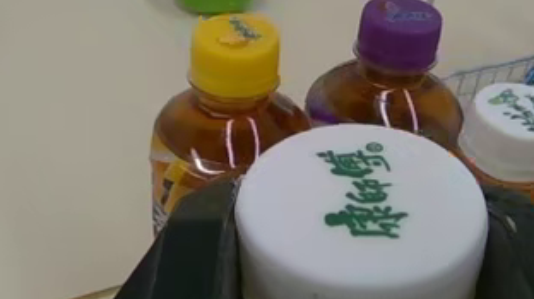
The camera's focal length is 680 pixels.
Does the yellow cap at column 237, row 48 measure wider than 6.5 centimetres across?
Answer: No.
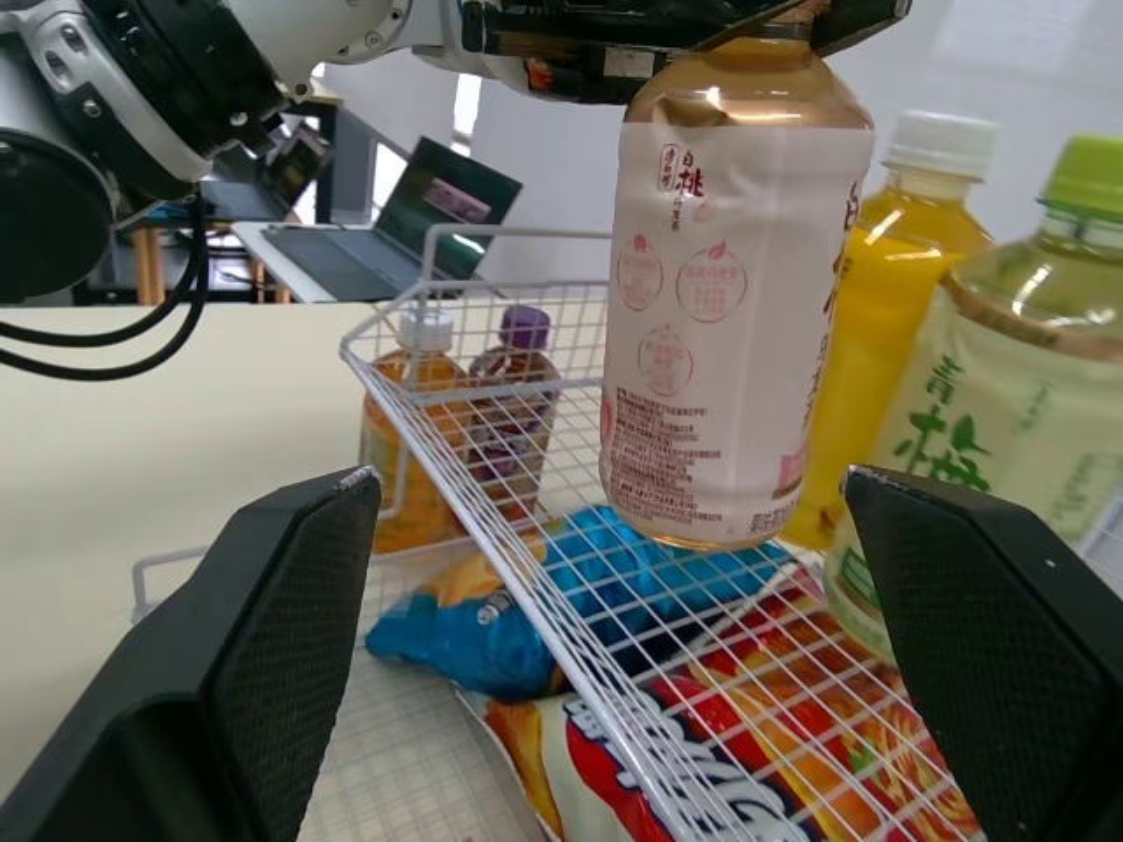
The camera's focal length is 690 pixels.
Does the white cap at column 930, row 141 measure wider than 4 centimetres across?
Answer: No.
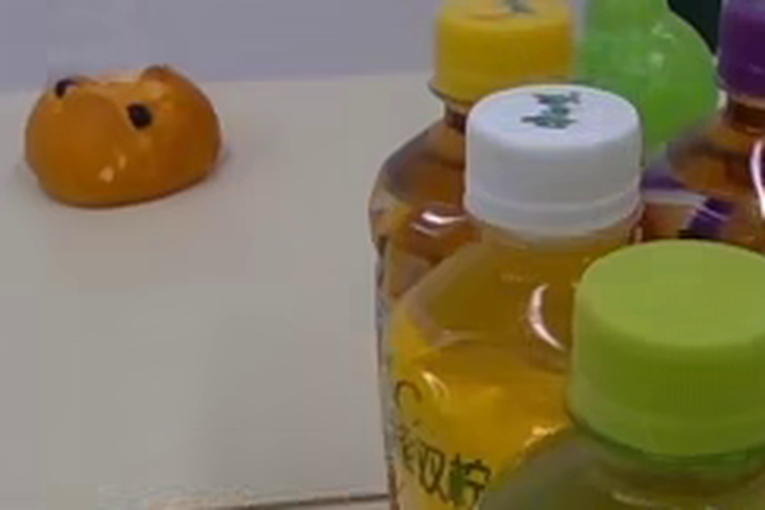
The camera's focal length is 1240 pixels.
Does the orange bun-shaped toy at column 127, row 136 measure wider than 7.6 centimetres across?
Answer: No.
